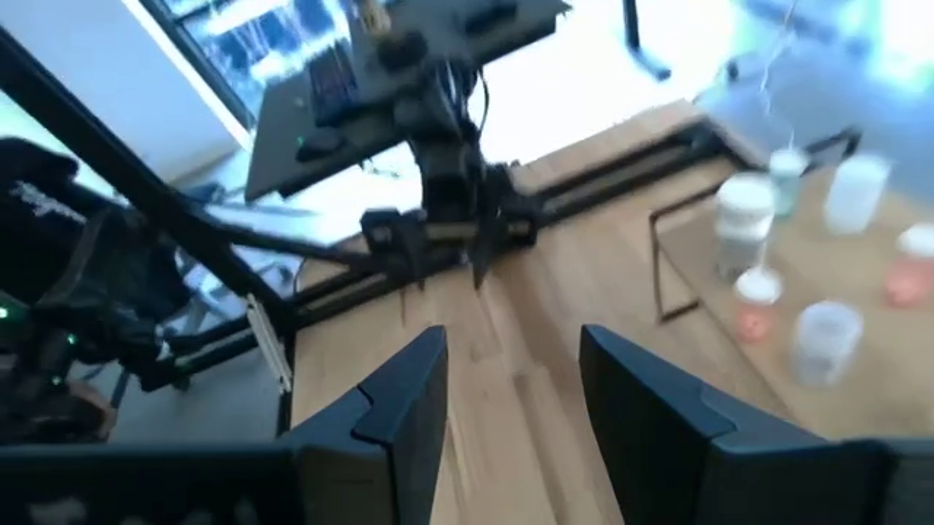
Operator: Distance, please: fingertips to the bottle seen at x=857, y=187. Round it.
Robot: ~39 cm
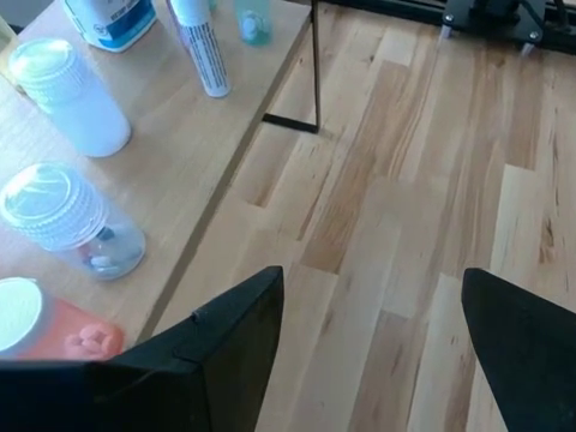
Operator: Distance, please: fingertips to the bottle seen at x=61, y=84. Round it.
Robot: ~19 cm
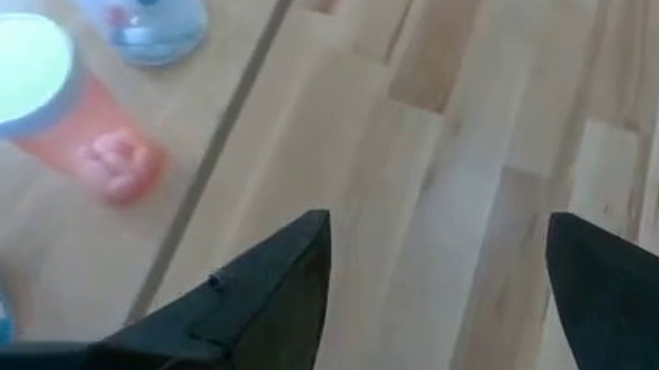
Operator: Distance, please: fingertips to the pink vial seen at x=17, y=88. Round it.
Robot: ~9 cm
